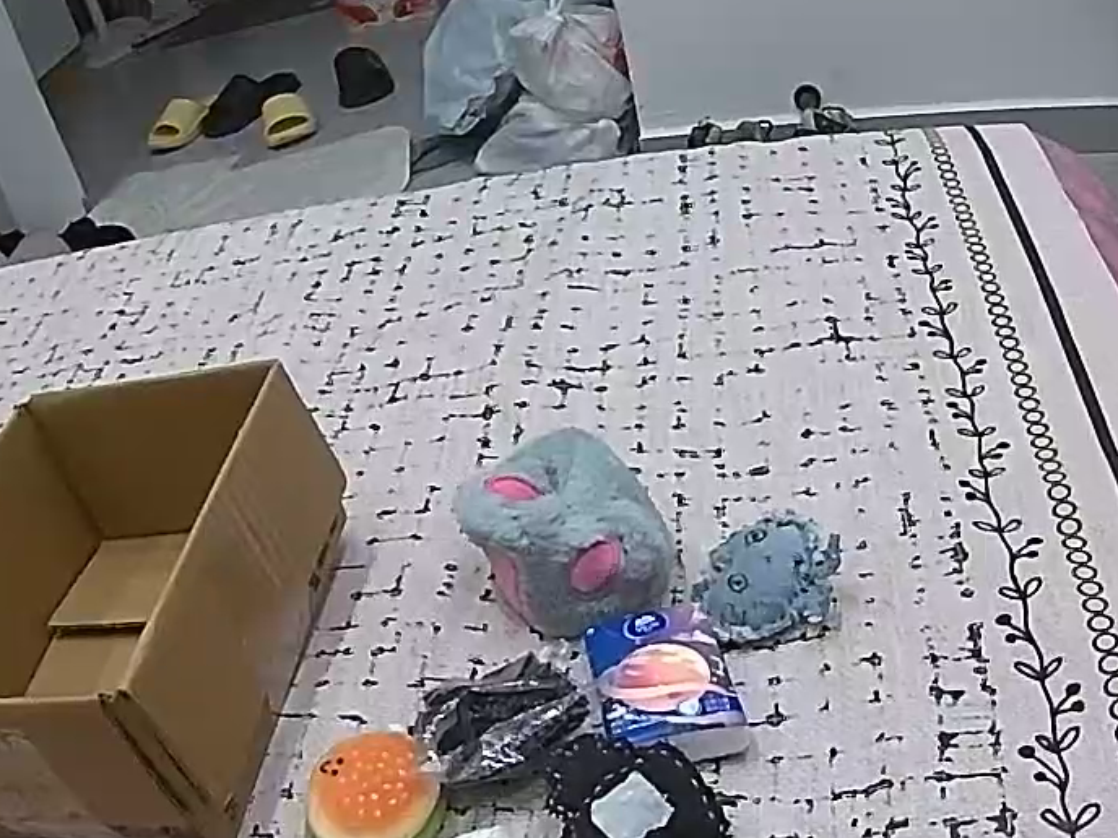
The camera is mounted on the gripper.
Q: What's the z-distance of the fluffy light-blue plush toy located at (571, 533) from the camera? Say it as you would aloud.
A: forty-nine centimetres
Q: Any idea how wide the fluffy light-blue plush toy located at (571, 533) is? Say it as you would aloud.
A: seven centimetres
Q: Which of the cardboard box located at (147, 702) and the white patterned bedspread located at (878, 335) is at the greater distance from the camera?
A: the white patterned bedspread
